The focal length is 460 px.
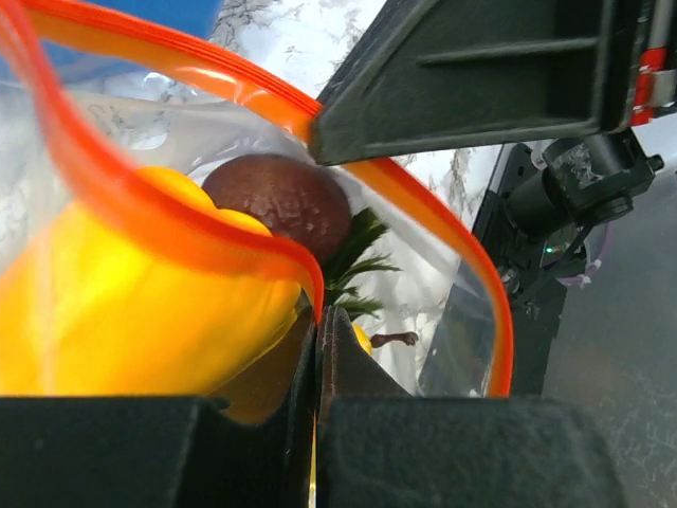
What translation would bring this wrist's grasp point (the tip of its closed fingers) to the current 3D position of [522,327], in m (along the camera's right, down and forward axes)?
(0.188, 0.053, 0.303)

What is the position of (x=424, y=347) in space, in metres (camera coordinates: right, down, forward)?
(0.077, 0.083, 0.405)

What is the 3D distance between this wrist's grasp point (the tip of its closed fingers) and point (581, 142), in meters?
0.342

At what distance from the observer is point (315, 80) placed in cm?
46.4

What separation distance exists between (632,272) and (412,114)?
0.551 m

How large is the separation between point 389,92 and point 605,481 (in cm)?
10.8

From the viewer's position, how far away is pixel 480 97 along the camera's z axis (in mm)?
127

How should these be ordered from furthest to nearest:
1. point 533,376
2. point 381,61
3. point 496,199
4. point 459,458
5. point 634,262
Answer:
point 634,262
point 496,199
point 533,376
point 381,61
point 459,458

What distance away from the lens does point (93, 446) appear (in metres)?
0.032

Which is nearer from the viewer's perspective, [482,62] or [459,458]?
[459,458]

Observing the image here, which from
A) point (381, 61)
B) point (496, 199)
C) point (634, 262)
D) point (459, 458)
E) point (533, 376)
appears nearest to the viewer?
point (459, 458)

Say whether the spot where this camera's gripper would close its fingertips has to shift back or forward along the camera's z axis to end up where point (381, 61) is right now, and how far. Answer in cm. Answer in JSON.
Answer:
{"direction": "back", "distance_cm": 3.2}

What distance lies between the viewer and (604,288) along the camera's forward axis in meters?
0.523

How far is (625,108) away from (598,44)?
1.8 cm

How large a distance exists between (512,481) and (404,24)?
112 millimetres

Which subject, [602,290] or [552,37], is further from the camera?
[602,290]

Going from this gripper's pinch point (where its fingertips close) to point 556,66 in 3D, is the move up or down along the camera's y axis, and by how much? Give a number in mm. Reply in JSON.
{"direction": "up", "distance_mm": 73}

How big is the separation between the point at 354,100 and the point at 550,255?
447 mm

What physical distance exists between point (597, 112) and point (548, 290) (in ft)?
1.305

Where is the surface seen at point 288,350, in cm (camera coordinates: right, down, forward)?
(-1.1, 2.2, 10.4)

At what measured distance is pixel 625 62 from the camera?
0.118 metres

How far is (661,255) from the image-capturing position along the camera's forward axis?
1.931ft

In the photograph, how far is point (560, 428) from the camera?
0.032 m

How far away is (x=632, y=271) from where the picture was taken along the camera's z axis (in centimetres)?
55.3

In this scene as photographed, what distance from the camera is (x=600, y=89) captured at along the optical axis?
0.405 ft

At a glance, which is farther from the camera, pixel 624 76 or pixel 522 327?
pixel 522 327

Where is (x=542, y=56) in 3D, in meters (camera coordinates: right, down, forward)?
(0.057, -0.055, 0.127)
